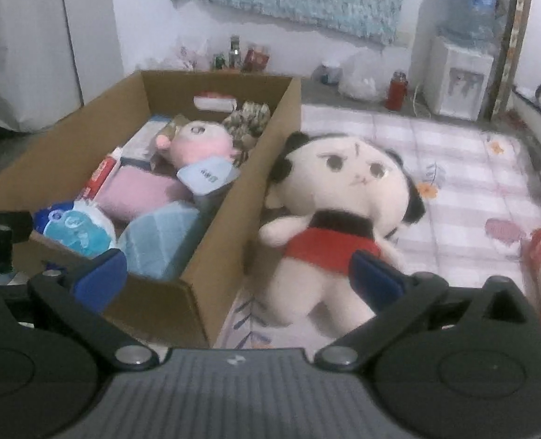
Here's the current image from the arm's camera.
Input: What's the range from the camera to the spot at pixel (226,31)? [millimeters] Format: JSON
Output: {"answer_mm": 1710}
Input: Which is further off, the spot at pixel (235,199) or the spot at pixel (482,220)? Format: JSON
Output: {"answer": "spot at pixel (482,220)"}
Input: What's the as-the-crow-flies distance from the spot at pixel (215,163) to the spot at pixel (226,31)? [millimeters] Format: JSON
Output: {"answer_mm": 1626}
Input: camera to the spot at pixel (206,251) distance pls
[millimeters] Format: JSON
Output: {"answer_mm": 247}
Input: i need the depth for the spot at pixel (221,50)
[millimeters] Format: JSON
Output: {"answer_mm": 1732}
